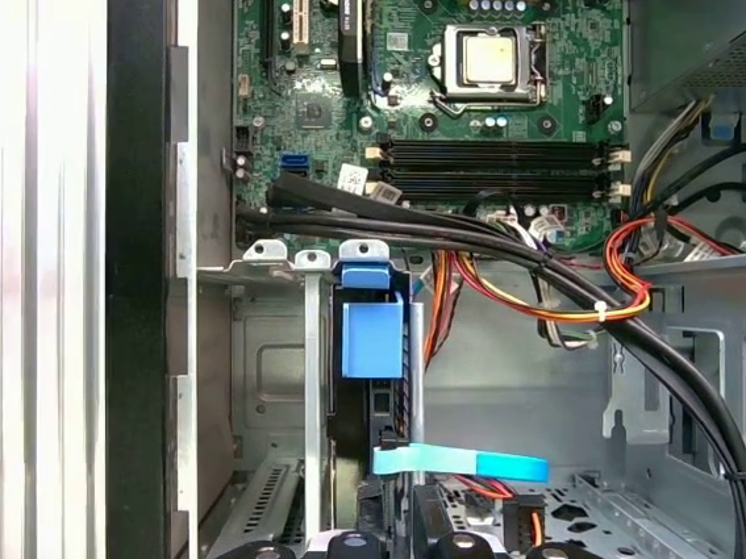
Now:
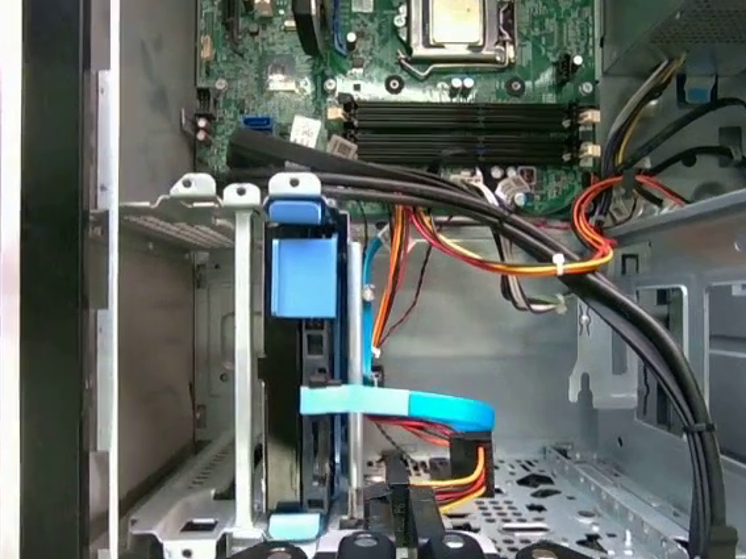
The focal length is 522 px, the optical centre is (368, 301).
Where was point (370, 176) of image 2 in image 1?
[415, 223]
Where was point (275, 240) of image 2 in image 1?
[345, 304]
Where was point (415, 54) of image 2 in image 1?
[449, 93]
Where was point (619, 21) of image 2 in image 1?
[648, 62]
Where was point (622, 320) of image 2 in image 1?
[662, 365]
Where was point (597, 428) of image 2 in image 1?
[625, 457]
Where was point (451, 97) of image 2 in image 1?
[484, 136]
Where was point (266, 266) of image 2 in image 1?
[335, 327]
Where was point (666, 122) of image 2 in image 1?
[693, 162]
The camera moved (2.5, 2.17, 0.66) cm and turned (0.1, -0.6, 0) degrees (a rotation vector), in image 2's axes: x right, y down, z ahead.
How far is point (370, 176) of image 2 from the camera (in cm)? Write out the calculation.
Match in image 1: (415, 223)
Lens distortion: small
Without the rotation = (415, 223) rotated by (-0.1, 0.6, 0) degrees = (421, 224)
Disparity in x = 421 - 370 = 51 px
Pixels from centre = 421 - 368 = 53 px
Depth = (focal length × move right - pixels from centre × move ahead) / disparity = (522 × 2.5 - 53 × 0.66) / 51 = (1305 - 34.98) / 51 = 1270.02 / 51 = 24.9 cm
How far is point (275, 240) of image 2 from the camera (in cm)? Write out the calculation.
Match in image 1: (345, 304)
Lens distortion: small
Without the rotation = (345, 304) rotated by (-0.1, 0.6, 0) degrees = (350, 305)
Disparity in x = 350 - 275 = 75 px
Pixels from centre = 350 - 368 = -18 px
Depth = (focal length × move right - pixels from centre × move ahead) / disparity = (522 × 2.5 - (-18) × 0.66) / 75 = (1305 - (-11.88)) / 75 = 1316.88 / 75 = 17.6 cm
